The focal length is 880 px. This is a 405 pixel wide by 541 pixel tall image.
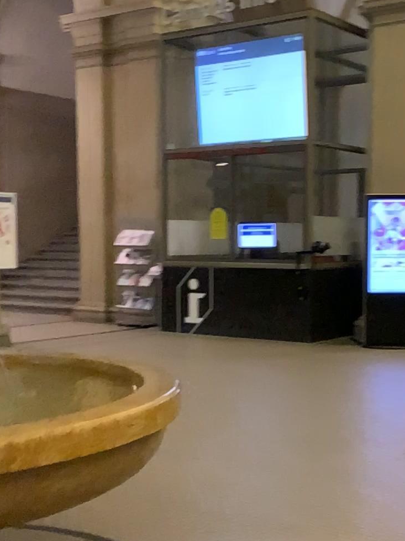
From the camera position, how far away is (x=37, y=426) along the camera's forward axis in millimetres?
2344

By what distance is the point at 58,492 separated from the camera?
8.03ft

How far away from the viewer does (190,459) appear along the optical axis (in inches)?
194

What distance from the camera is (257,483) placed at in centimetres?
447
